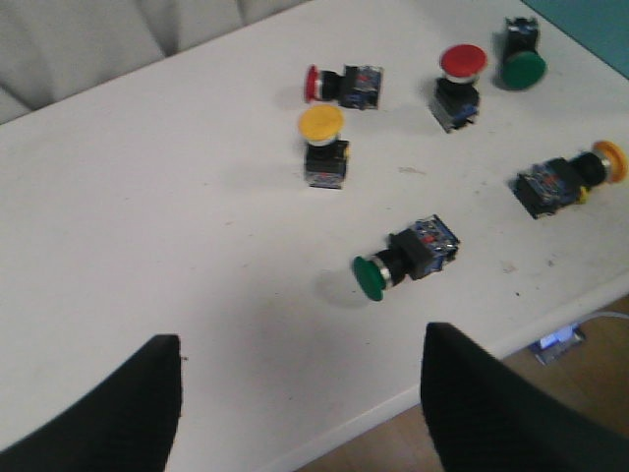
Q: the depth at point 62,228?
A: about 430 millimetres
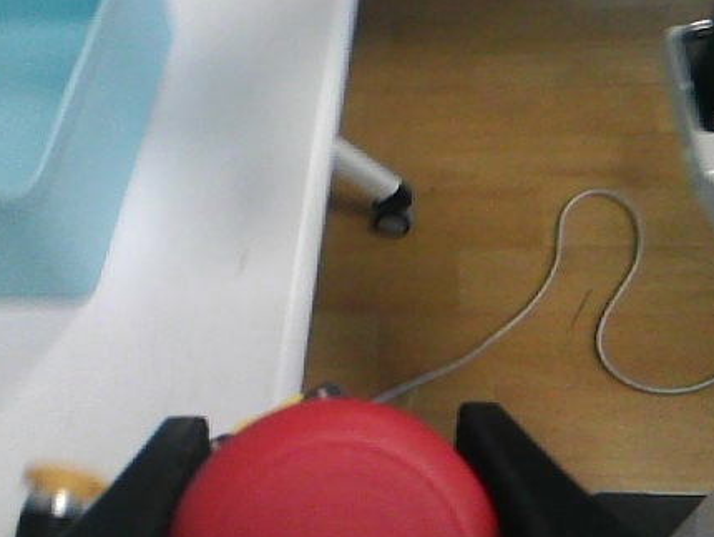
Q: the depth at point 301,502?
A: about 87 millimetres
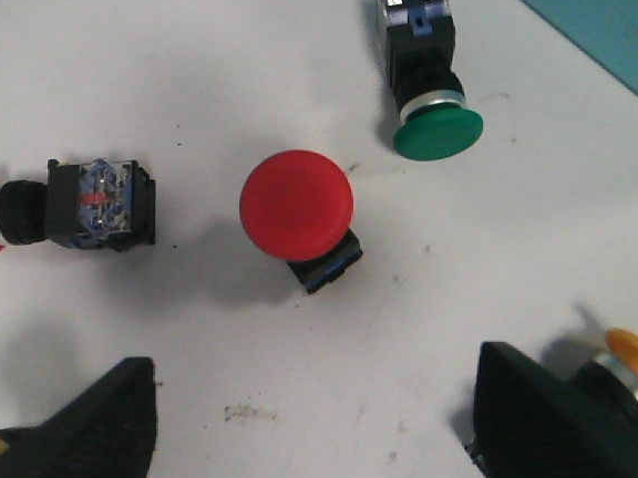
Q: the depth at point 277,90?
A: about 275 millimetres
